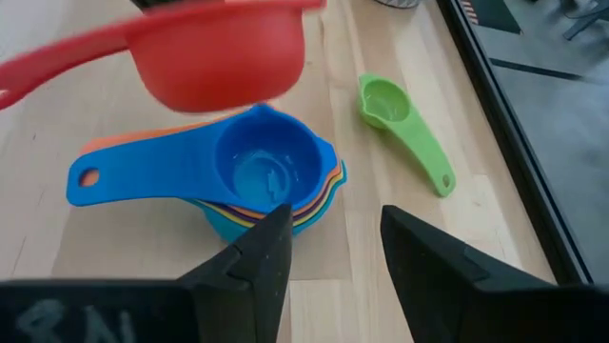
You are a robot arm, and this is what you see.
Query: Estimate how far the spot at pixel column 281, row 191 lies from the spot at pixel column 559, row 36 in the physical scene.
1: 3081 millimeters 2: 744 millimeters 3: 6271 millimeters 4: 1514 millimeters
Result: 1
Query: What's the z-distance of the spot at pixel column 353, row 246 from the camera?
1: 25 millimeters 2: 234 millimeters 3: 53 millimeters 4: 111 millimeters
Result: 2
Query: How far does the spot at pixel column 530, row 47 lie from the point of view of this shot?
1: 2115 millimeters 2: 1276 millimeters 3: 3506 millimeters
Result: 1
Query: Roughly how far is the spot at pixel column 391, row 181 from the spot at pixel column 591, row 151 in the actual scene?
1: 4578 millimeters 2: 2142 millimeters
Result: 2
Query: Which is further off, the spot at pixel column 559, row 36 or the spot at pixel column 75, row 182?
1: the spot at pixel column 75, row 182 2: the spot at pixel column 559, row 36
Result: 2
Query: What's farther from the viewpoint: the spot at pixel column 391, row 181 or the spot at pixel column 281, row 191?
1: the spot at pixel column 281, row 191 2: the spot at pixel column 391, row 181
Result: 2
